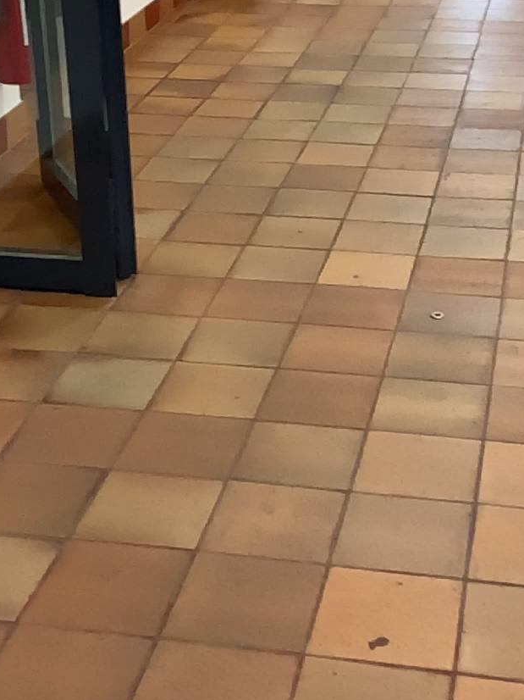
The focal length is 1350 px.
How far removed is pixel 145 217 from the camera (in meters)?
4.12

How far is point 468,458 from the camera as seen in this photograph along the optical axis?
9.30ft

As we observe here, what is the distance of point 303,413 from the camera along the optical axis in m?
3.02

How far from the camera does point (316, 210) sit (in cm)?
415

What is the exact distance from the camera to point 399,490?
274 centimetres

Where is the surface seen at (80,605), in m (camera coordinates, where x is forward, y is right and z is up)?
(2.44, -0.32, -0.45)

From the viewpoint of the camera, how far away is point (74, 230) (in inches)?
146

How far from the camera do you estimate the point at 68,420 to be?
9.92 ft

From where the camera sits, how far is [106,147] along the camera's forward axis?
11.7 feet

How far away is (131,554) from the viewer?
257 centimetres
